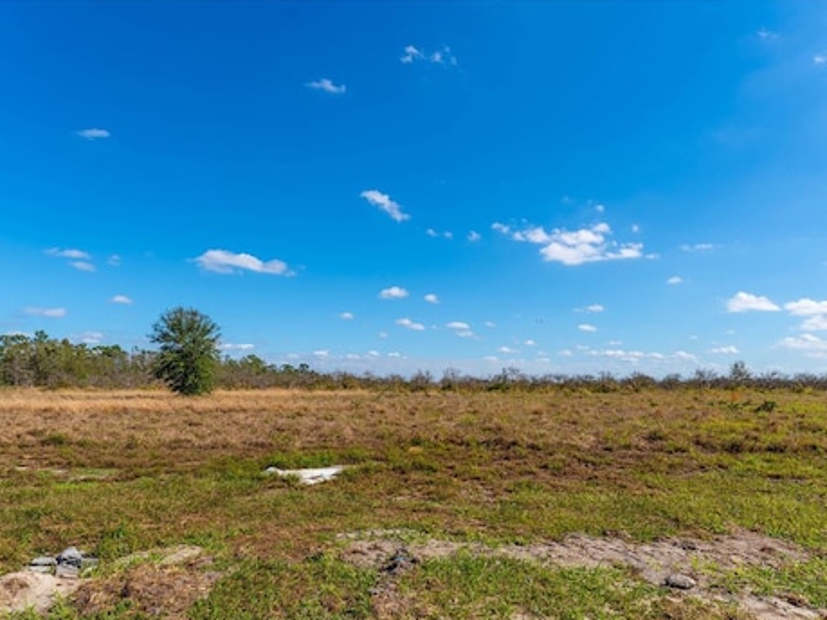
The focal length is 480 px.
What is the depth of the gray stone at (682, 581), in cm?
493.2
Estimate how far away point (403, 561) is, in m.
5.336
